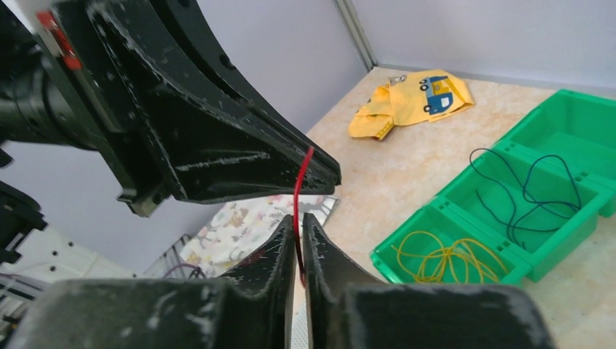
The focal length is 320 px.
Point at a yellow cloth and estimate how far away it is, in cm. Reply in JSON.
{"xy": [422, 96], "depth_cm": 68.2}
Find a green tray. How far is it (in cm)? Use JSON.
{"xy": [565, 129], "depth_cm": 47.2}
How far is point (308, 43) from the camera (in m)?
0.836
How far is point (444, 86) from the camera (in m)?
0.671
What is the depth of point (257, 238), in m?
0.661
